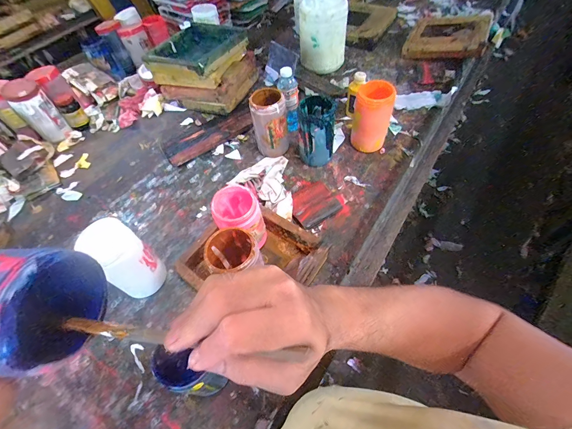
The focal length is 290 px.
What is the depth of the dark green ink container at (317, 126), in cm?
75.8
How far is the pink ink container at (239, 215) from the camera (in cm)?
60.2
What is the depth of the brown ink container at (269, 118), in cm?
79.6
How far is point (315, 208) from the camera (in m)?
0.70
